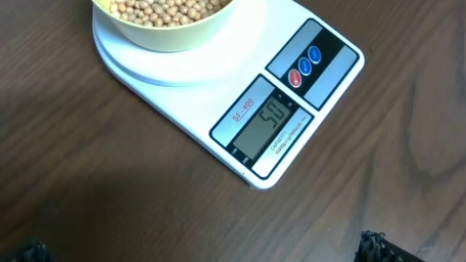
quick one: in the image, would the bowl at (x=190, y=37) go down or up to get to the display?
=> down
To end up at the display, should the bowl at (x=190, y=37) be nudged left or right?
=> right
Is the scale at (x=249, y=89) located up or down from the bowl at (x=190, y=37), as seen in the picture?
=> down
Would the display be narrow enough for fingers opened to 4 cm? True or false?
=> True.
